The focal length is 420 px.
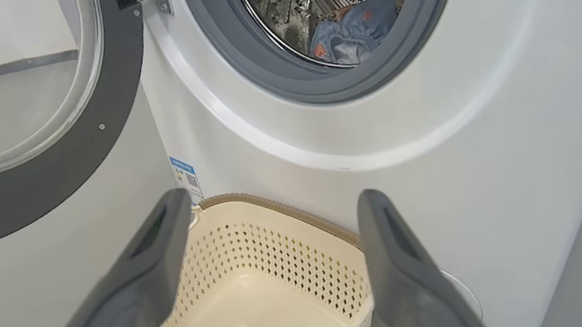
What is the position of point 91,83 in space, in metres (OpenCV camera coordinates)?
(-0.234, -0.093, 0.473)

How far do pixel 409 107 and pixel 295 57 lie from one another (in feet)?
0.581

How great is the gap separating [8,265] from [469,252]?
73.5 cm

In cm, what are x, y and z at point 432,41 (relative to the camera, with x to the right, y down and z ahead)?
(11.4, -9.8, 33.8)

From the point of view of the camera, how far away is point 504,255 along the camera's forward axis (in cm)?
39.1

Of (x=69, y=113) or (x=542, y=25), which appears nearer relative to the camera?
(x=542, y=25)

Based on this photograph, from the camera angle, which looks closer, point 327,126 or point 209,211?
point 327,126

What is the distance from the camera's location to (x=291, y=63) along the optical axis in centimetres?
48.4

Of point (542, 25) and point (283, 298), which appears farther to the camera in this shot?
point (283, 298)

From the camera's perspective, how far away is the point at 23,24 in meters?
0.409

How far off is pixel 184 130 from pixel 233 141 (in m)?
0.108

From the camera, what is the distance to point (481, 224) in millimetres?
388

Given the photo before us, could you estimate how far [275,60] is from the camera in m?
0.487

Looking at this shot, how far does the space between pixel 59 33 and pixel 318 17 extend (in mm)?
350

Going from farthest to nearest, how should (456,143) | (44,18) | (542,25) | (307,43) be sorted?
(307,43), (44,18), (456,143), (542,25)

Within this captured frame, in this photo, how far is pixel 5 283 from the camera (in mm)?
677

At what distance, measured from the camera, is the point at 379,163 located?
1.395 ft

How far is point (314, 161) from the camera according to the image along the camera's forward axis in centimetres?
48.5

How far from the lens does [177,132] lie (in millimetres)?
632

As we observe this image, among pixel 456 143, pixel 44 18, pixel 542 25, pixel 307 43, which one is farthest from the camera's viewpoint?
pixel 307 43

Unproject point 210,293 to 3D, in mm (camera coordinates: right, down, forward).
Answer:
(-115, 187, 607)

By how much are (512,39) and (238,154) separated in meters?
0.355

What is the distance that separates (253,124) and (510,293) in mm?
325
